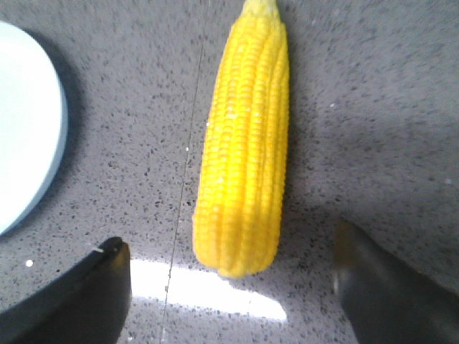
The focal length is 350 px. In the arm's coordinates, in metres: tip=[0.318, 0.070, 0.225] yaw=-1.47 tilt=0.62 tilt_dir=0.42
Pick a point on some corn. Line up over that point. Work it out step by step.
Corn: pixel (243, 142)
Spot straight below the gripper: (266, 253)
Error right in the image ≈ -0.008 m
Error up in the image ≈ 0.059 m
Image right, in the arm's axes = (cos(yaw), sin(yaw)) = (cos(-1.47), sin(-1.47)) = (0.101, -0.995)
Image up, in the arm's axes = (-sin(yaw), cos(yaw)) = (0.995, 0.101)
Move = error right · image right + error up · image up = -0.008 · (0.101, -0.995) + 0.059 · (0.995, 0.101) = (0.058, 0.014) m
Goal = tip + move = (0.318, 0.070) + (0.058, 0.014) = (0.376, 0.084) m
Length of the move = √(0.058² + 0.014²) = 0.060 m
Lined up to begin with (within 0.02 m)? 0.060 ≥ 0.02, so no
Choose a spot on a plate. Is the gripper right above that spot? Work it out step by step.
Plate: pixel (29, 122)
Spot straight below the gripper: (266, 253)
Error right in the image ≈ -0.181 m
Error up in the image ≈ 0.099 m
Image right, in the arm's axes = (cos(yaw), sin(yaw)) = (cos(-1.47), sin(-1.47)) = (0.101, -0.995)
Image up, in the arm's axes = (-sin(yaw), cos(yaw)) = (0.995, 0.101)
Move = error right · image right + error up · image up = -0.181 · (0.101, -0.995) + 0.099 · (0.995, 0.101) = (0.080, 0.190) m
Goal = tip + move = (0.318, 0.070) + (0.080, 0.190) = (0.398, 0.260) m
Length of the move = √(0.080² + 0.190²) = 0.206 m
Lined up (within 0.02 m)? 0.206 ≥ 0.02, so no
